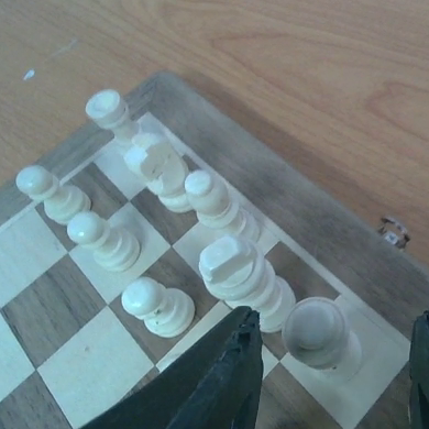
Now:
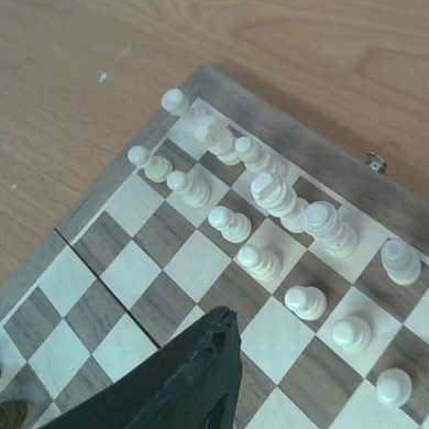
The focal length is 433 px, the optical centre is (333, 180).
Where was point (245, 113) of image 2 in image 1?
[211, 141]
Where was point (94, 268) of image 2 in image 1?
out of view
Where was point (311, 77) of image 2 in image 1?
[307, 107]
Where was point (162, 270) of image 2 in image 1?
[35, 370]
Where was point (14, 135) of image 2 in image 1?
out of view
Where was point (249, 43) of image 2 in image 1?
[229, 56]
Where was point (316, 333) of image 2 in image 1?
out of view
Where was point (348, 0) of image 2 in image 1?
[362, 22]
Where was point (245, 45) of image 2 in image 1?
[225, 59]
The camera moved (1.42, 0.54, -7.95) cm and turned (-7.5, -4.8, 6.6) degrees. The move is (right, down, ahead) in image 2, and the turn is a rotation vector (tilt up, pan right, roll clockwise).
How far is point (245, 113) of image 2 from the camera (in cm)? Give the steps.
Match in image 1: (211, 141)
Lens distortion: small
With the camera's turn undone = (211, 141) rotated by (7.5, 4.8, -6.6) degrees = (241, 97)
Shift in y = 97 - 113 = -16 px
Pixels from centre = 97 - 180 = -83 px
Depth = (focal length · move down - pixels from centre · move ahead) / shift = (433 · 0.54 - (-83) · (-7.95)) / (-16) = (233.82 - 659.85) / (-16) = -426.03 / (-16) = 26.6 cm
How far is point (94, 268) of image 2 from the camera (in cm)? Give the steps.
Match in image 1: out of view, so can't triangulate
Depth by eye ≈ 25.2 cm
